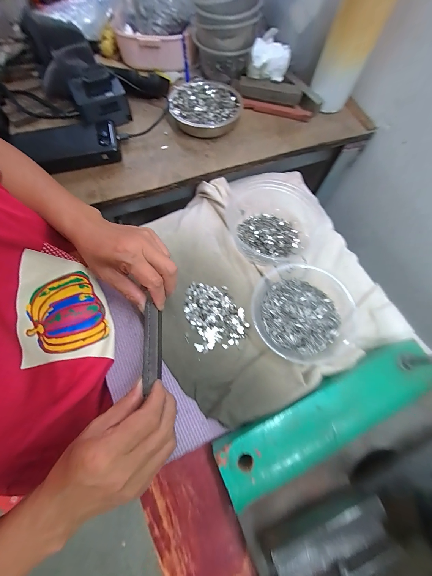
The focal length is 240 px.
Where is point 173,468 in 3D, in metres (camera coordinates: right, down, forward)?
(-0.047, 0.202, 0.264)

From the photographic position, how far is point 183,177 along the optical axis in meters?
0.373

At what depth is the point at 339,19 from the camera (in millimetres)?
341

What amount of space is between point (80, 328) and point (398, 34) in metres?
0.580

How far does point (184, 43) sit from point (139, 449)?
622 millimetres

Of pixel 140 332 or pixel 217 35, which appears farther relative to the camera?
pixel 217 35

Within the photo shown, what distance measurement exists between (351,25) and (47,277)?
1.821 feet

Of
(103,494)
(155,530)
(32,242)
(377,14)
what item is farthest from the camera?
(377,14)

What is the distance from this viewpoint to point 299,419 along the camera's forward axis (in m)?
0.237

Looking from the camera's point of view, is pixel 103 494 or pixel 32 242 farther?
pixel 32 242

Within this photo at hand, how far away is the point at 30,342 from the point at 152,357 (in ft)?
0.372

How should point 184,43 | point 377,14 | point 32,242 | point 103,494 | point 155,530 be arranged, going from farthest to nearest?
point 184,43 > point 377,14 > point 155,530 > point 32,242 > point 103,494

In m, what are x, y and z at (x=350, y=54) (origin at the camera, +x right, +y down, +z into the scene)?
(0.237, -0.412, 0.415)

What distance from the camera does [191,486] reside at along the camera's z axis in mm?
259

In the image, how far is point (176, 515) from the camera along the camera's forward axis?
249mm

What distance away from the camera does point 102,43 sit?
476mm

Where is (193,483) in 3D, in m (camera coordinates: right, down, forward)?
(-0.024, 0.215, 0.259)

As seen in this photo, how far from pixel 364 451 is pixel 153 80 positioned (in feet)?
1.982

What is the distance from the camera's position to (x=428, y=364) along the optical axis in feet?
0.813

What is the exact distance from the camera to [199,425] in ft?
0.893

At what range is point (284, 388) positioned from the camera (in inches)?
10.20

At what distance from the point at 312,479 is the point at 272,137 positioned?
478mm

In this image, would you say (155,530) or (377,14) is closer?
(155,530)
